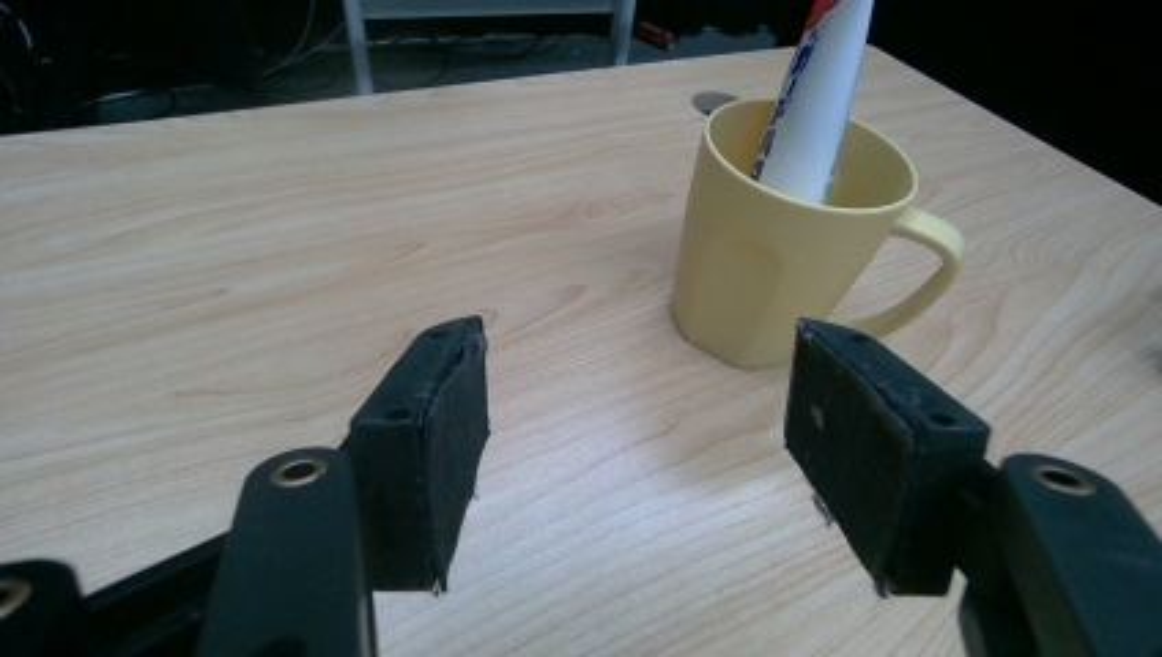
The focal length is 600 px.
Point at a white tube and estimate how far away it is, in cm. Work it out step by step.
Pixel: (812, 108)
Edge pixels: (784, 85), (850, 104)
Size in pixels = √((850 - 784)² + (104 - 85)²) = 69 px
True size ≈ 2.7 cm
Depth = focal length · true size / size in pixels = 600 · 2.7 / 69 = 23.5 cm
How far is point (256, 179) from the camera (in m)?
0.349
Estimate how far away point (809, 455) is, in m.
0.094
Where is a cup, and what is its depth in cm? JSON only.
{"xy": [776, 253], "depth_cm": 23.2}
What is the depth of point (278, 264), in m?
0.304
